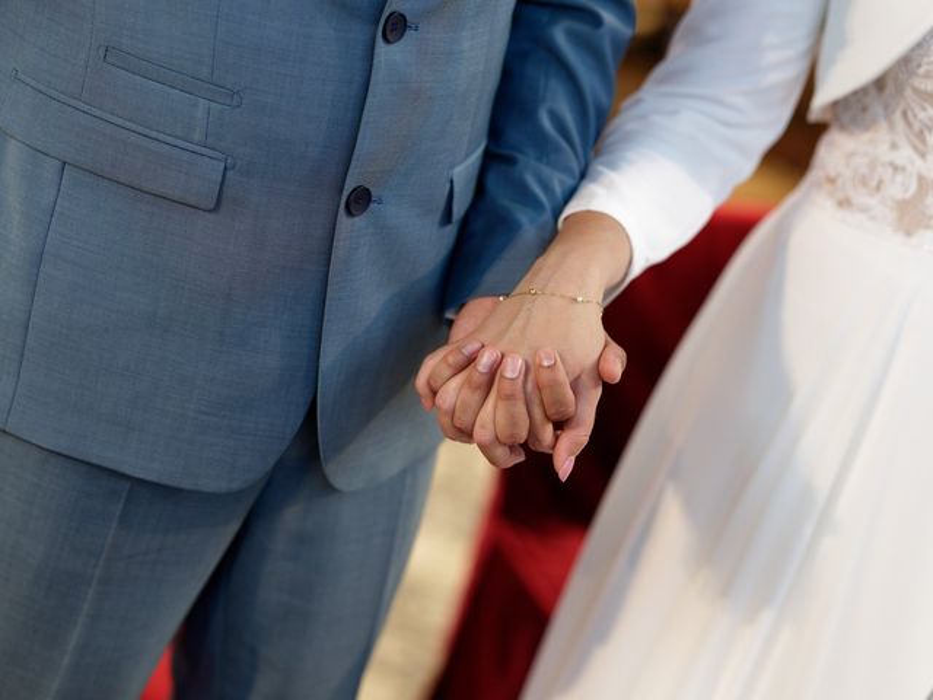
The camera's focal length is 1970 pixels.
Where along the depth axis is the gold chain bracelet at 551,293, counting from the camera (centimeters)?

It's 117.0 centimeters away.

